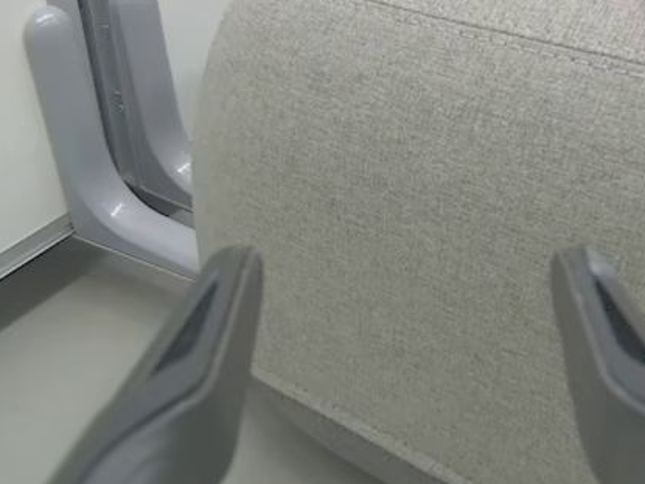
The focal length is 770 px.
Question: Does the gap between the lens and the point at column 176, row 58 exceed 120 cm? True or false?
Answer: False.

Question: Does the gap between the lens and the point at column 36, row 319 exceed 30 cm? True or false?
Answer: True.

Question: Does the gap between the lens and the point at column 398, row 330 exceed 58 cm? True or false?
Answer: False.

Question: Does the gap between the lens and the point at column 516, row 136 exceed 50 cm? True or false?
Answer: False.

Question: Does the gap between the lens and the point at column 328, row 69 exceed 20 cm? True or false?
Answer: True.

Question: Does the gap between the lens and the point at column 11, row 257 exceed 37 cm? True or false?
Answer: True.

